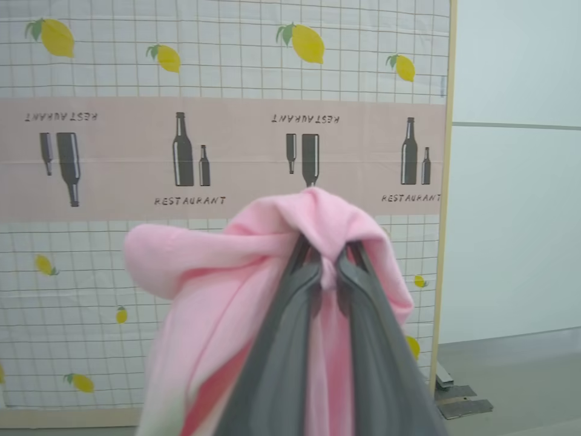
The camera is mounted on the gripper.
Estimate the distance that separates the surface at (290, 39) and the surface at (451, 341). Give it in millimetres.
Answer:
Around 1117 millimetres
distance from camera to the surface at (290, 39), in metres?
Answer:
Around 0.69 metres
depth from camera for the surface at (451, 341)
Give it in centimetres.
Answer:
Around 104 centimetres
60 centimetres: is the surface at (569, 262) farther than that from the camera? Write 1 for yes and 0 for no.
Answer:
1
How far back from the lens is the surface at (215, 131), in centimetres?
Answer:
Around 73 centimetres
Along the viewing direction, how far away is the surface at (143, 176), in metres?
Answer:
Around 0.74 metres
